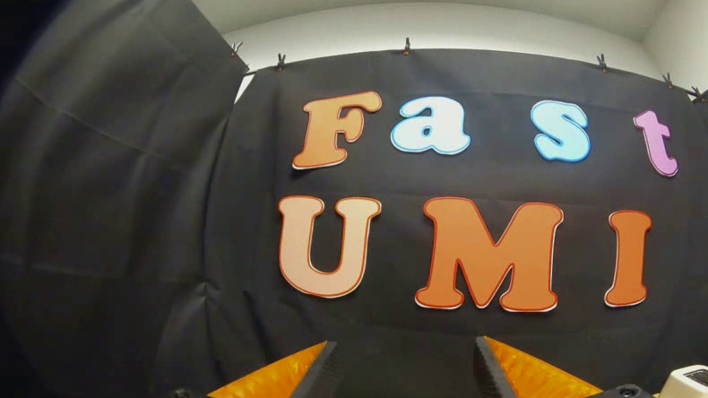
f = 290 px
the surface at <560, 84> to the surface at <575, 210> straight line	18.8 in
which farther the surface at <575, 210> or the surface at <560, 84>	the surface at <560, 84>
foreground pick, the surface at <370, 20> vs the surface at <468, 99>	the surface at <468, 99>
